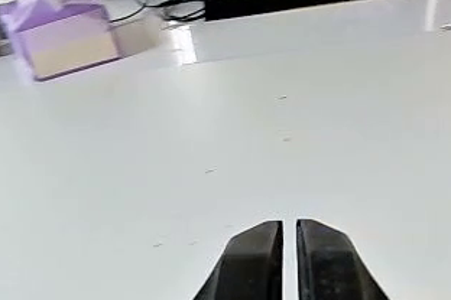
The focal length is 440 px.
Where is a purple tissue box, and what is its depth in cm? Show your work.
Location: (68, 39)
Edge pixels: (12, 45), (107, 16)
Size in pixels = √((107 − 12)² + (45 − 16)²) = 99 px
True size ≈ 10.5 cm
Distance = focal length × true size / size in pixels = 440 × 10.5 / 99 = 46.7 cm
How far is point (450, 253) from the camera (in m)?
0.256
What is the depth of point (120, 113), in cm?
41.3
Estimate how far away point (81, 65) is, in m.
0.496
